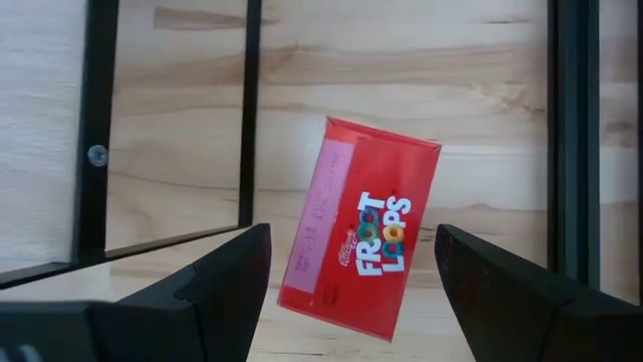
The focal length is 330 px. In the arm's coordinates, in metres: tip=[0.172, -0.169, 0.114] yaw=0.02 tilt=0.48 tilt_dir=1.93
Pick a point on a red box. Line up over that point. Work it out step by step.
Red box: pixel (356, 239)
Where the gripper would land: (355, 238)
Error right in the image ≈ 0.000 m
Error up in the image ≈ 0.000 m
Image right, in the arm's axes = (cos(yaw), sin(yaw)) = (cos(0.02), sin(0.02)) = (1.000, 0.020)
Image up, in the arm's axes = (-sin(yaw), cos(yaw)) = (-0.020, 1.000)
Move = error right × image right + error up × image up = 0.000 × (1.000, 0.020) + 0.000 × (-0.020, 1.000) = (0.000, 0.000) m
New position = tip + move = (0.172, -0.169) + (0.000, 0.000) = (0.172, -0.169) m
Length of the move = √(0.000² + 0.000²) = 0.000 m
Lined up to begin with (within 0.02 m)? 0.000 < 0.02, so yes
